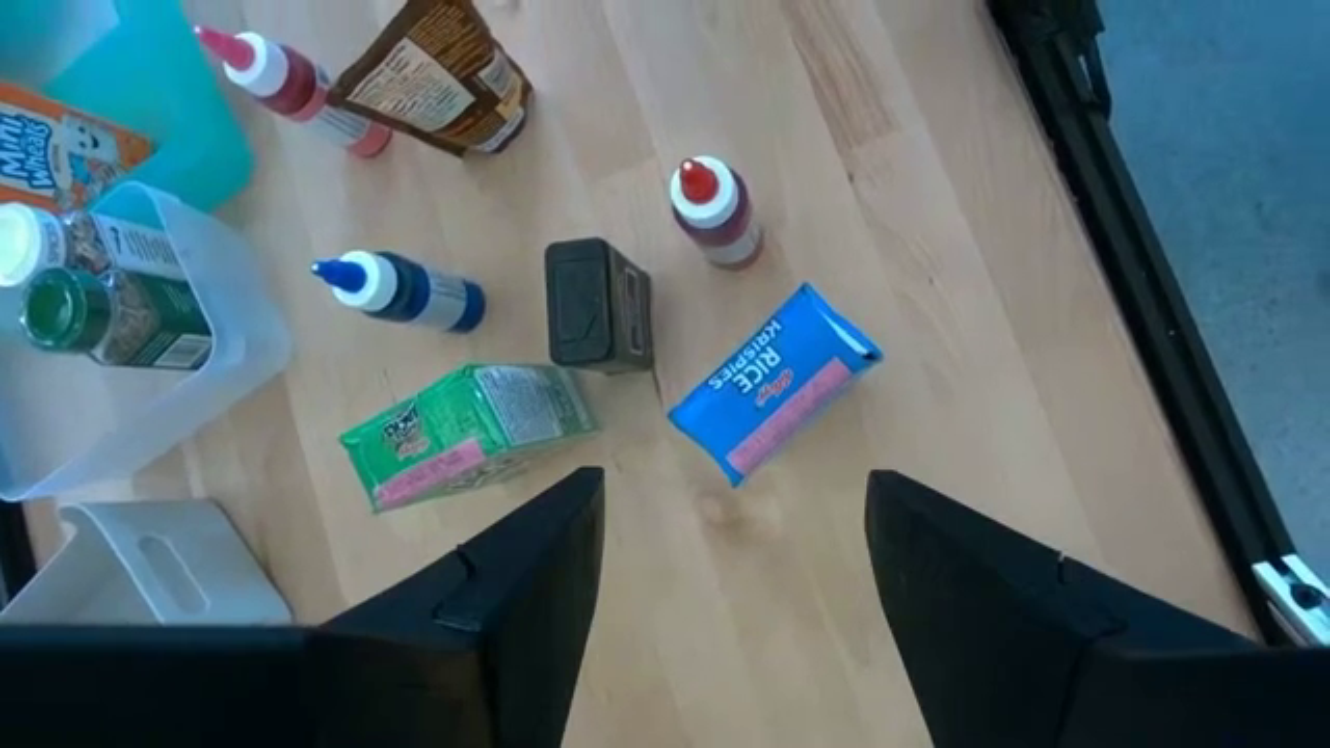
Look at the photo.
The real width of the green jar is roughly 5.3 cm.
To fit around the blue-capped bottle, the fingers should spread 3.3 cm.
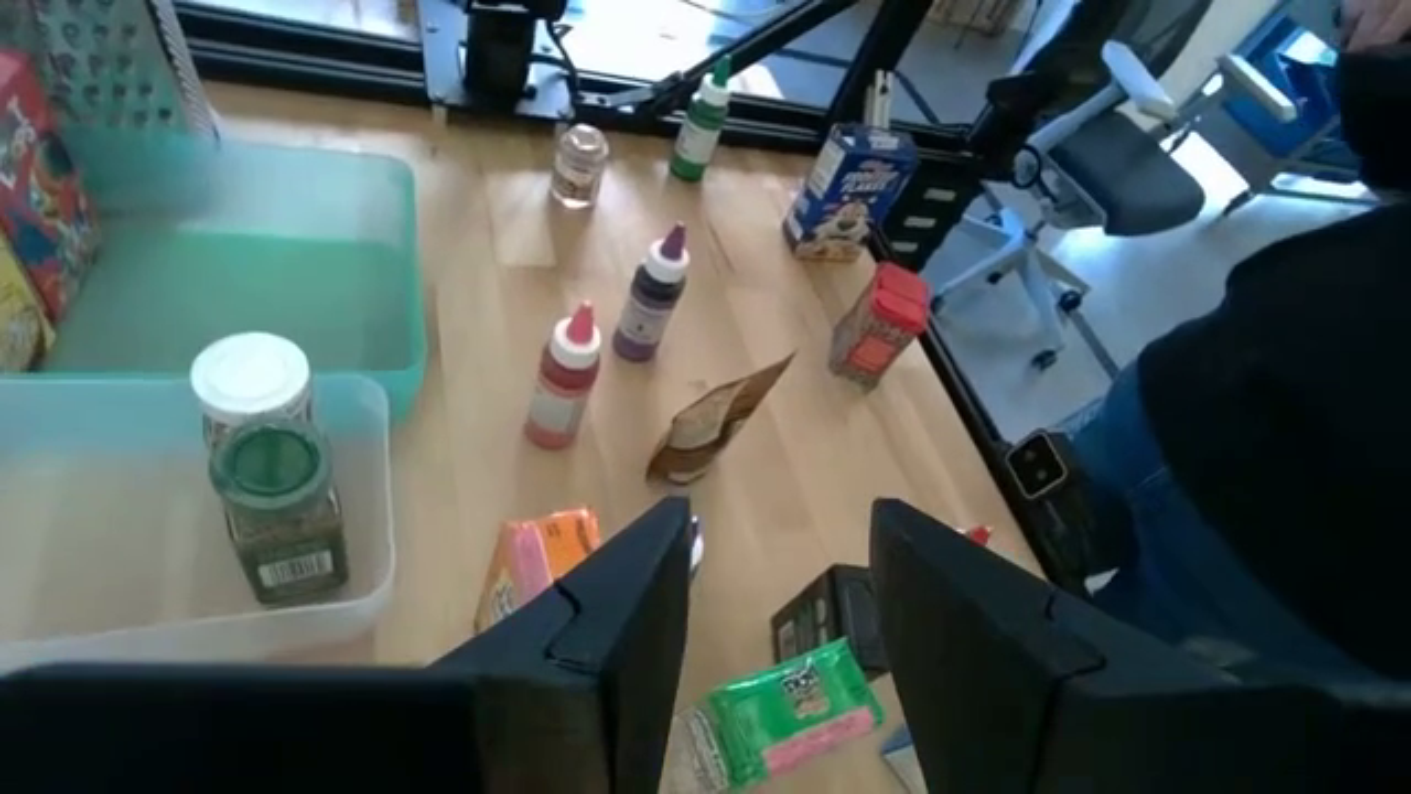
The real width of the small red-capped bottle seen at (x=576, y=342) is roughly 3.2 cm.
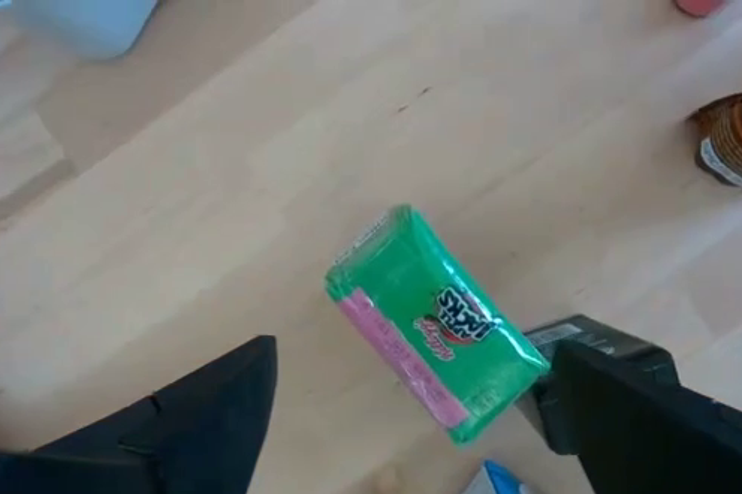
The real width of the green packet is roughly 3.7 cm.
